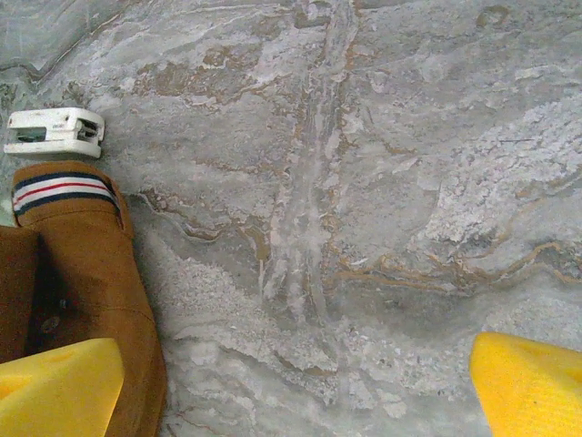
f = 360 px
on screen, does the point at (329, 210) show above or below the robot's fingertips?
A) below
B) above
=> B)
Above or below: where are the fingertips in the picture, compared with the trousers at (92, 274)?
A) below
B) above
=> A)
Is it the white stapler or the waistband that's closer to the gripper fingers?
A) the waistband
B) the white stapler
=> A)
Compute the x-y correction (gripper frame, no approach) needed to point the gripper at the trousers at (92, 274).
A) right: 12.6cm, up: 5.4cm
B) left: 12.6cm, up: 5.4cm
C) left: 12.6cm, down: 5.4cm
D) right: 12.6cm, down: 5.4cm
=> C)
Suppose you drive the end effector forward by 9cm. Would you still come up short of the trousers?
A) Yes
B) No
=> A)
